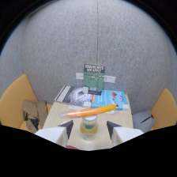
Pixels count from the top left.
Q: Is it the small bottle seen at (89, 128) or the blue booklet seen at (112, 99) that's farther from the camera?
A: The blue booklet.
Q: With the gripper opened to 34 cm, will the upright sign seen at (94, 78) fit between the fingers? Yes or no?
A: Yes.
Q: Work out how long the upright sign seen at (94, 78) is. Use centimeters.
A: Approx. 20.2 cm.
Q: Out of the upright sign seen at (94, 78) and the pale table seen at (123, 116), which one is the farther away?
A: The upright sign.
